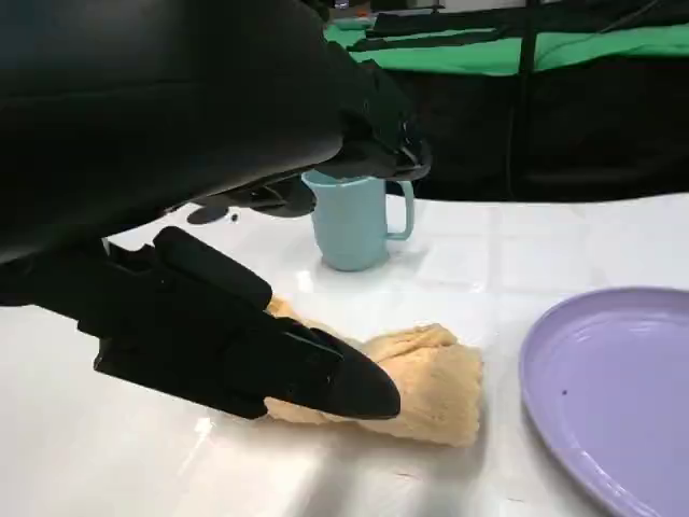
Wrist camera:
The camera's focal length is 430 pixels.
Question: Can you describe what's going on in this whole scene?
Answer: A black robotic gripper reaches in from the left over a glossy white table, close to a crumpled yellowish cloth. A light blue mug stands behind the cloth, and part of a round purple plate is visible on the right. In the background there are dark panels with a bright green strip above them.

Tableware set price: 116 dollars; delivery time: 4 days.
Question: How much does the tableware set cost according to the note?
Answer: The tableware set costs 116 dollars.

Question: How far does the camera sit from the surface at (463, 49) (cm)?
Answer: roughly 86.5 centimetres

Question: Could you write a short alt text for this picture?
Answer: A black robotic gripper hovers over a yellowish cloth on a white table, with a light blue mug and a purple plate nearby.

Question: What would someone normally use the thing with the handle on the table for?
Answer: Drinking hot or cold drinks.

